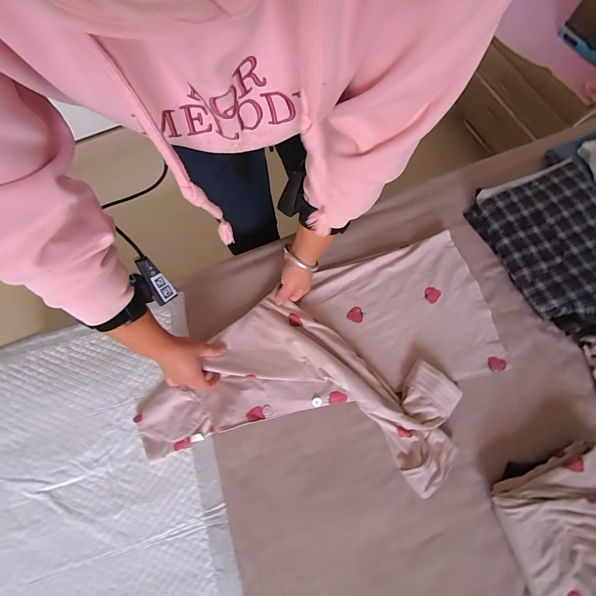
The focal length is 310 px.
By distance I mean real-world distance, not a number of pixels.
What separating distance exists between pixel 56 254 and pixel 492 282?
658 millimetres

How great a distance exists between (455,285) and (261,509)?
50.3 centimetres

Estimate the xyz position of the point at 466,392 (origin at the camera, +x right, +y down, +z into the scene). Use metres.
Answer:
(0.281, 0.158, 0.516)

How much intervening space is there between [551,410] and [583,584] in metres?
0.220

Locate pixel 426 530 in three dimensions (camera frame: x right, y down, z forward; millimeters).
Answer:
(193, 348, 462)

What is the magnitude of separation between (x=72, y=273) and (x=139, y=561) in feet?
1.495

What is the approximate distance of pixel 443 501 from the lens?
473mm

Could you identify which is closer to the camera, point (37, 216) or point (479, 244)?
point (37, 216)

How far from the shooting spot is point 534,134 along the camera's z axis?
1.022 meters

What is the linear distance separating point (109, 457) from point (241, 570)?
0.901 ft

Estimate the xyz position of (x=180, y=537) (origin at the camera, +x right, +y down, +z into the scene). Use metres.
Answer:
(-0.182, 0.373, 0.480)

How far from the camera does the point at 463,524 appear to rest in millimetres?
462

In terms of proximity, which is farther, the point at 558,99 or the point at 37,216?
the point at 558,99

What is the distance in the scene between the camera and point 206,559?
1.541ft

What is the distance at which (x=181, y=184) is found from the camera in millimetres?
254

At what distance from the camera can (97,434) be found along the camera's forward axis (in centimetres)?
52.2

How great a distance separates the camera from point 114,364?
1.858ft

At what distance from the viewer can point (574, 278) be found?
0.518m

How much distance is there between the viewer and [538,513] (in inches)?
16.66

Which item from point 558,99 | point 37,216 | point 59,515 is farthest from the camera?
point 558,99

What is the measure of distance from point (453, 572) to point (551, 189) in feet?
2.162

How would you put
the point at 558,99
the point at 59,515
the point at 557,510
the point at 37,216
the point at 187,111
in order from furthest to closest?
the point at 558,99, the point at 59,515, the point at 557,510, the point at 37,216, the point at 187,111
